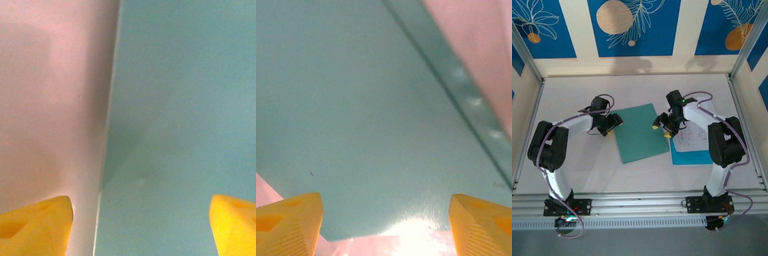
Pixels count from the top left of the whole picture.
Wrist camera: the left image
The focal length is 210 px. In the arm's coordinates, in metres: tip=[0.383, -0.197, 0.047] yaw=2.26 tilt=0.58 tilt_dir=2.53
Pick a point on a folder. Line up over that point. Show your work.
Folder: pixel (195, 122)
Spot straight below the gripper: (115, 179)
Offset right in the picture ≈ 0.057 m
Offset up in the picture ≈ 0.024 m
Picture right, in the arm's axes = (cos(yaw), sin(yaw)) = (cos(2.26), sin(2.26)) = (-0.636, 0.772)
Picture up, in the arm's axes = (-sin(yaw), cos(yaw)) = (-0.772, -0.636)
Move = offset right · picture right + offset up · picture up = 0.057 · (-0.636, 0.772) + 0.024 · (-0.772, -0.636) = (-0.055, 0.029) m
Goal = tip + move = (0.383, -0.197) + (-0.055, 0.029) = (0.328, -0.168) m
Distance to move = √((-0.055)² + 0.029²) = 0.062 m
Lined up before the move (within 0.02 m)? 0.062 ≥ 0.02, so no
